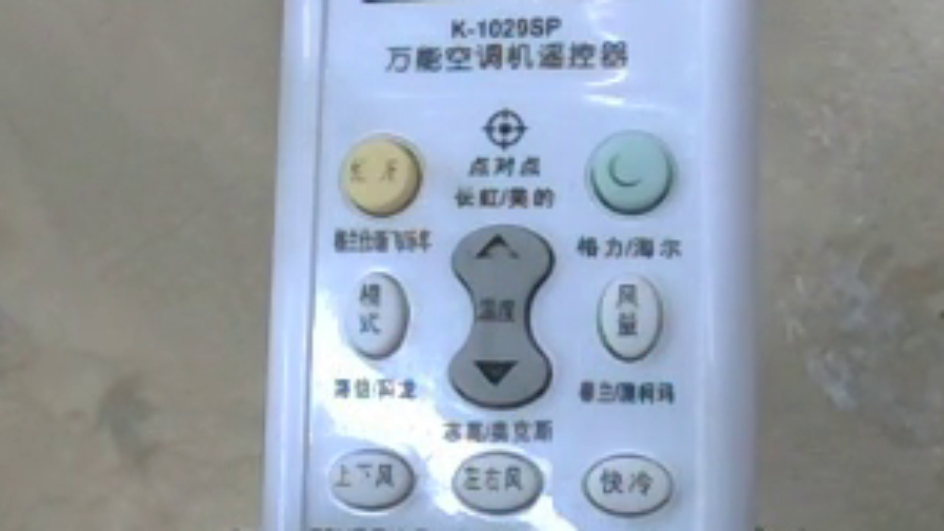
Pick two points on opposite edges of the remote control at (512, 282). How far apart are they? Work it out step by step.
True span ~ 4.7 cm
Endpoints: (275, 280), (755, 285)
Span in the image = sqrt((755 - 275)**2 + (285 - 280)**2) = 480 px
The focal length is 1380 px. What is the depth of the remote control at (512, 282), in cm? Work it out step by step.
Depth = focal length * true span / span in the image = 1380 * 4.7 / 480 = 13.5 cm
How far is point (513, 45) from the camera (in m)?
0.136
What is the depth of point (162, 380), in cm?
29.5
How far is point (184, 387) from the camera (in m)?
0.291
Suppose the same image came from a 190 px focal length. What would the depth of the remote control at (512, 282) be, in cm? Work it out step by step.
Depth = focal length * true span / span in the image = 190 * 4.7 / 480 = 1.9 cm
